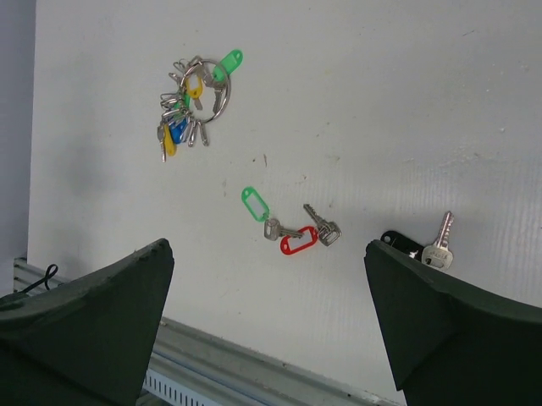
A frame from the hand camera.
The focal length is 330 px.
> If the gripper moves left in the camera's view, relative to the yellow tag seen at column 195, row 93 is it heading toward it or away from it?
Toward it.
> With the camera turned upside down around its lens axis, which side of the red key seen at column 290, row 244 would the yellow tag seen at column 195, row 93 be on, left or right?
Right.
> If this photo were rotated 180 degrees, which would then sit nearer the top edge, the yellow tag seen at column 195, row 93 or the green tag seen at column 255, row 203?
The green tag.
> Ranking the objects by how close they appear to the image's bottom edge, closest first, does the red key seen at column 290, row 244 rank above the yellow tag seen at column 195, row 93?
Yes.
